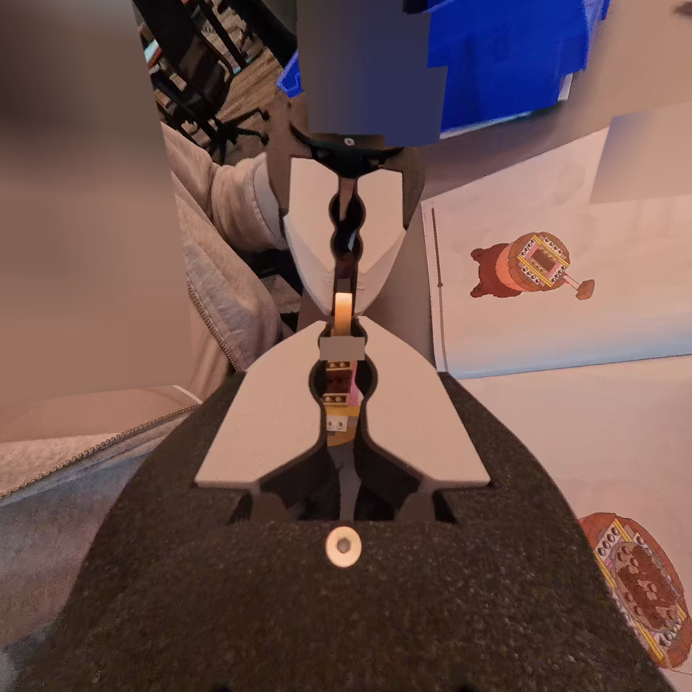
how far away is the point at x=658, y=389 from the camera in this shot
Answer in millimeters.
165 mm.
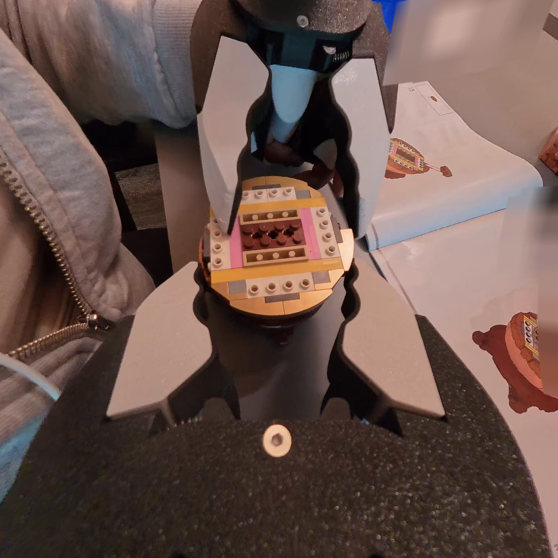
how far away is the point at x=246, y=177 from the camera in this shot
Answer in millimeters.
218 mm.
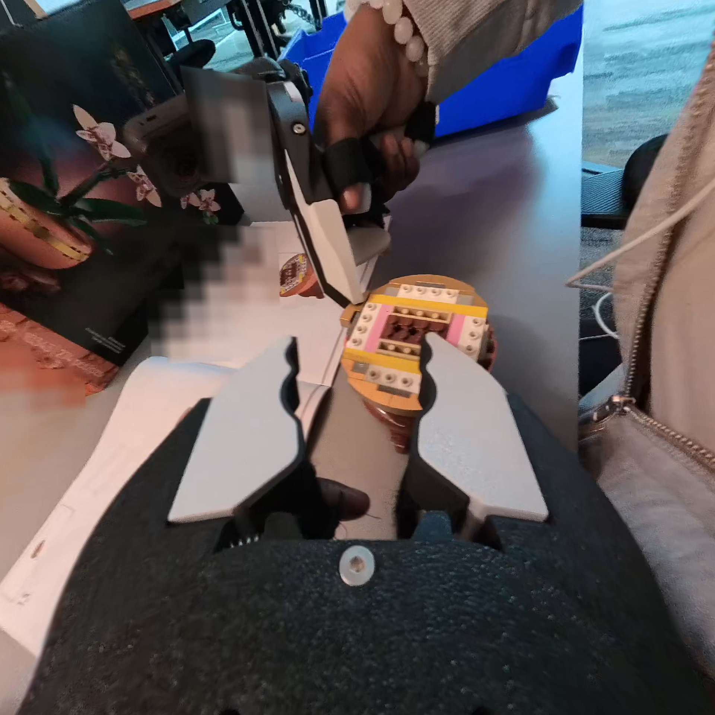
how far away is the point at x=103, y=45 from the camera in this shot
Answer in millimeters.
231 mm.
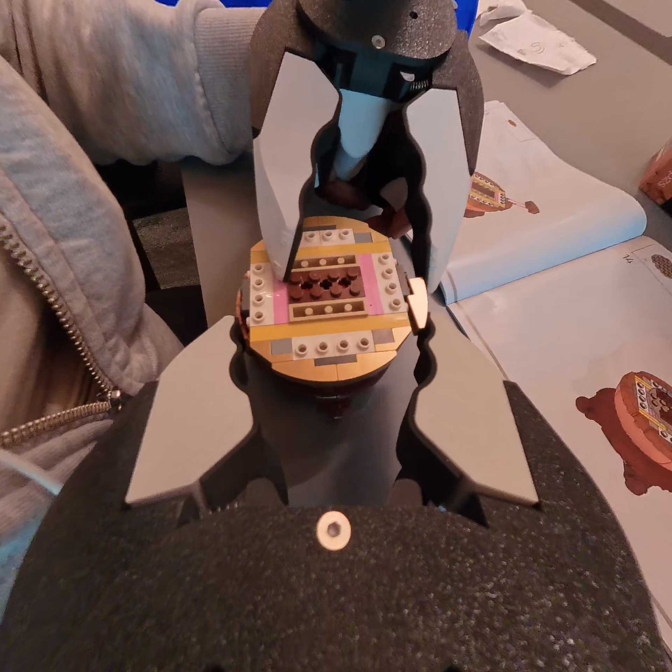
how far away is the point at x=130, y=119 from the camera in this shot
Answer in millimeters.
207 mm.
